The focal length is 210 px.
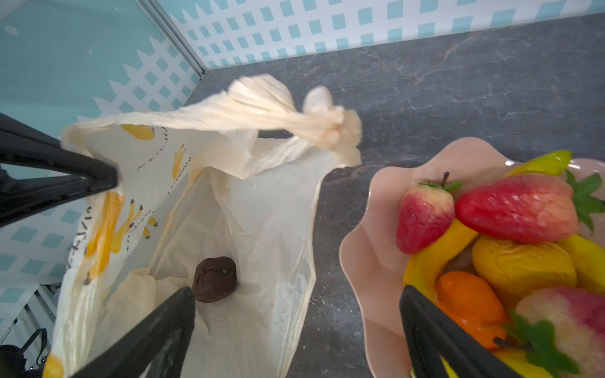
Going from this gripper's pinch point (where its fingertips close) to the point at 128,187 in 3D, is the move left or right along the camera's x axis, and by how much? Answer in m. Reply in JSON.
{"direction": "left", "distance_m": 0.143}

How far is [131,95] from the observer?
628 millimetres

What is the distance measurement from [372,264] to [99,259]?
0.817 feet

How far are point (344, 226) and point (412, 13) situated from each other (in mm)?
426

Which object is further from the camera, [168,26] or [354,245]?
[168,26]

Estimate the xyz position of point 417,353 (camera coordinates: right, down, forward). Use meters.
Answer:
(0.046, 0.061, 0.082)

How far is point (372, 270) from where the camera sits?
0.241 metres

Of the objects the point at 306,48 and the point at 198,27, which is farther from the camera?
the point at 198,27

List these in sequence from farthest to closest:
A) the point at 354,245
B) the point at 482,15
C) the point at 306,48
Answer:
1. the point at 306,48
2. the point at 482,15
3. the point at 354,245

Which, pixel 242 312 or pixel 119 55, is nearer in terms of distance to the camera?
pixel 242 312

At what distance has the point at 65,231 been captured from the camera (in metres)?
0.541

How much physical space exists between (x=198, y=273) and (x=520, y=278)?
357 millimetres

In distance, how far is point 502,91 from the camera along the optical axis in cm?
32.8

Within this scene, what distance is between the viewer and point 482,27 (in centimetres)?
40.1

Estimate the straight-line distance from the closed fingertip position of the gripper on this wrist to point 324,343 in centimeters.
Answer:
20.9

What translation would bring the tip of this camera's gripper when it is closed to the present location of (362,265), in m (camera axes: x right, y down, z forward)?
(0.071, 0.033, 0.139)

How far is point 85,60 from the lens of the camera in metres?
0.538

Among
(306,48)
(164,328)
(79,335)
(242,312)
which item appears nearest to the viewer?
(164,328)

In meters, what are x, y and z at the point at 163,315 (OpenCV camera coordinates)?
(-0.045, 0.042, 0.071)

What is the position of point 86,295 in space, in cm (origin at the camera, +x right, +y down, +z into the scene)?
(-15.1, 7.5, 15.1)

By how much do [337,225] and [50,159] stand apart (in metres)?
0.295

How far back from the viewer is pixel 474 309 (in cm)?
18.2

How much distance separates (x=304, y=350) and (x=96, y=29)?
82.1cm

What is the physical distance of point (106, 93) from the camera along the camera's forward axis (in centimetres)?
57.9

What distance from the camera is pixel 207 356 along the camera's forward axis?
11.64 inches

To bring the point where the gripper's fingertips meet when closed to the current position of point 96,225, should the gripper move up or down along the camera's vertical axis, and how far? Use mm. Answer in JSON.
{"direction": "up", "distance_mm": 21}

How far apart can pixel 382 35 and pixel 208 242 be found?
0.549 meters
